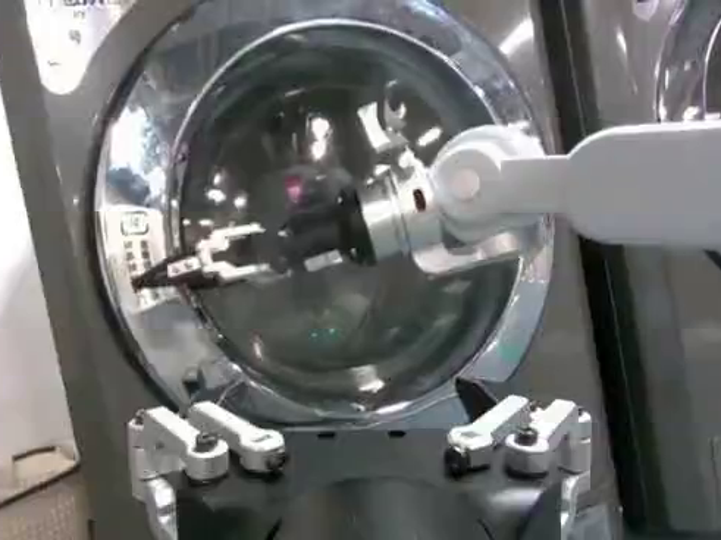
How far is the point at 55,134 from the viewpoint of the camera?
1.536 feet

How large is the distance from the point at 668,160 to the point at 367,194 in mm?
195

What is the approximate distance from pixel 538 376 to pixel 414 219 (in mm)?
431

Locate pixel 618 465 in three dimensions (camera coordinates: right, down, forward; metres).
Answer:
(0.405, 0.308, 0.784)

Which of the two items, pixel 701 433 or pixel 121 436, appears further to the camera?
pixel 701 433

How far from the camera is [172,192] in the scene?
0.494 meters

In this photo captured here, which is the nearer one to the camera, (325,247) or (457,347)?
(325,247)

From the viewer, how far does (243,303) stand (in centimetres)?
54.1

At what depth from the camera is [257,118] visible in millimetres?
554

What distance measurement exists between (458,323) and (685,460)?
0.453 metres

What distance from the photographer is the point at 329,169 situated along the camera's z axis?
22.78 inches

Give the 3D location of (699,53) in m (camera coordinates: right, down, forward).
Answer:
(0.505, -0.323, 0.754)

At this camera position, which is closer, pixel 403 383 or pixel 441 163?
pixel 441 163

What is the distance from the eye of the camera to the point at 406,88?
592 millimetres

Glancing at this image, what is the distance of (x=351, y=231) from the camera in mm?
378

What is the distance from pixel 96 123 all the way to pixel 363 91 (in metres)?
0.300

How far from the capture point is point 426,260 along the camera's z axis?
1.275ft
